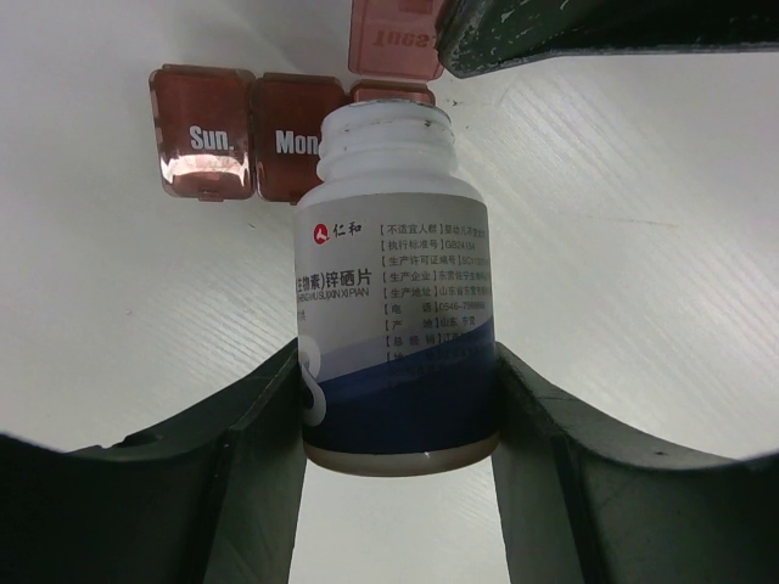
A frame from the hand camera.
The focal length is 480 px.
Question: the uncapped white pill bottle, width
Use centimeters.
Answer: About 5 centimeters.

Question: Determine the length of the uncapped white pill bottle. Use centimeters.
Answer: About 8 centimeters.

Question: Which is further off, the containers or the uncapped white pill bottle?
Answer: The containers.

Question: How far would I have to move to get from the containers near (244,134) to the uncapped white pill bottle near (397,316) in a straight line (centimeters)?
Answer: About 9 centimeters.

